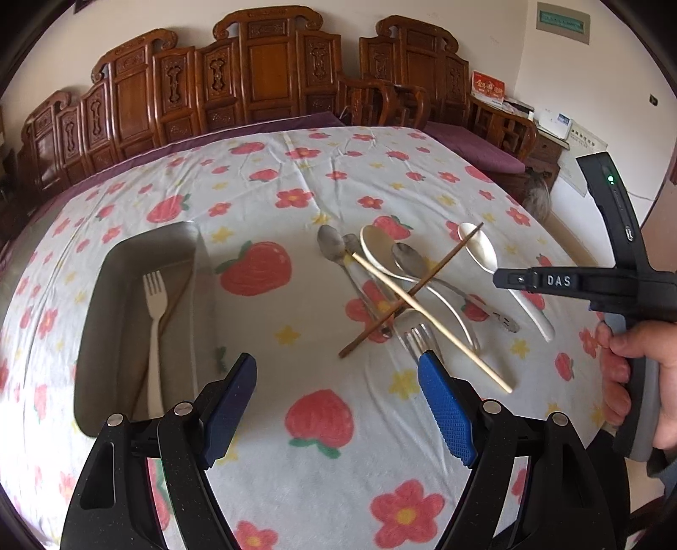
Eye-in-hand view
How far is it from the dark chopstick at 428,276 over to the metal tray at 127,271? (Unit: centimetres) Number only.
33.6

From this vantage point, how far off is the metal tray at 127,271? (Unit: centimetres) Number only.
22.7

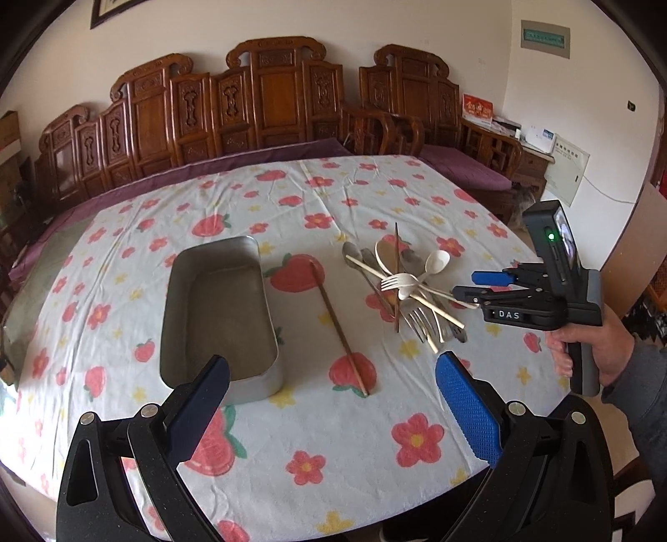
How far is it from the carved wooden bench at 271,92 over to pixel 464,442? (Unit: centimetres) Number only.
147.3

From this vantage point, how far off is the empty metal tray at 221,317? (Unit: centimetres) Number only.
30.2

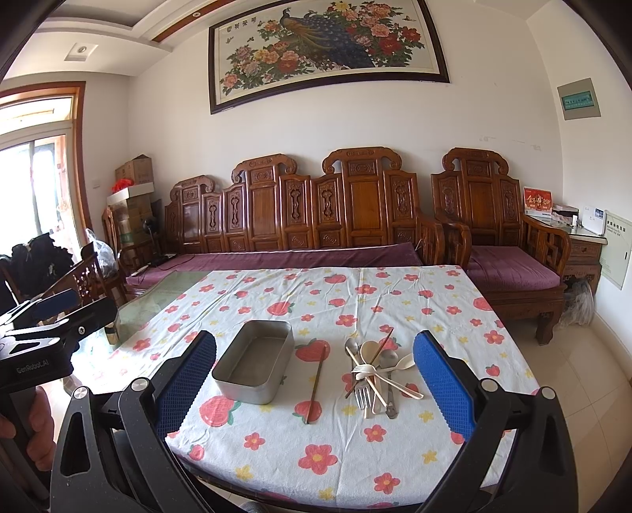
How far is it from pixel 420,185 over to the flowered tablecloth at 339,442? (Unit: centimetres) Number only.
154.9

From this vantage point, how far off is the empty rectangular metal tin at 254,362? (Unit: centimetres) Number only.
50.7

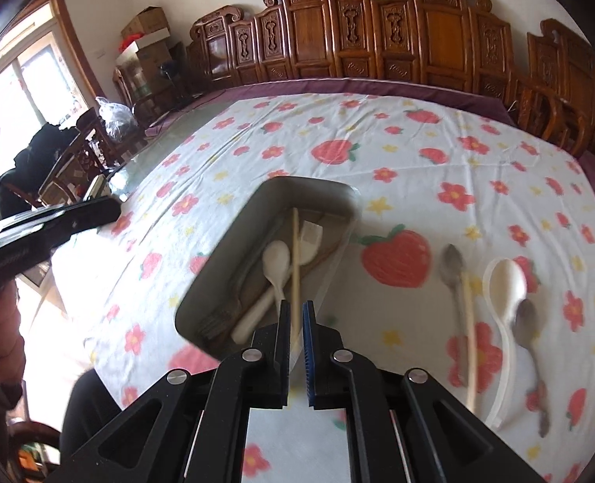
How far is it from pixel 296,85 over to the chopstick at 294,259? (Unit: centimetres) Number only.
112.4

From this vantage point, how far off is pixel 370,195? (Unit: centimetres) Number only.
30.7

